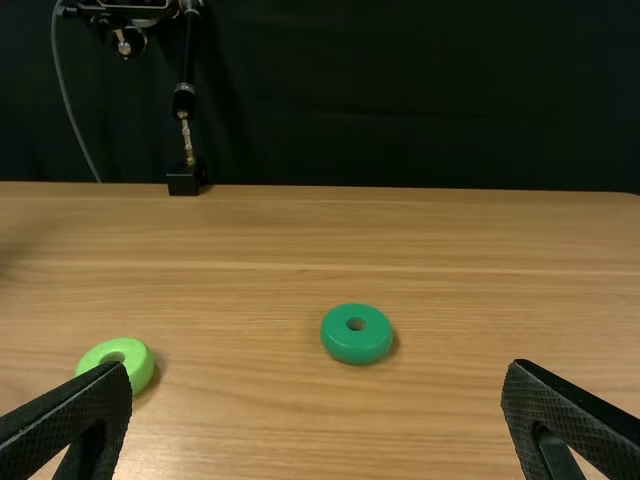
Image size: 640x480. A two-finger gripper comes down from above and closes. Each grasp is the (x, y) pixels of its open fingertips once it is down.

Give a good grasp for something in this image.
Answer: [[309, 335], [404, 344]]

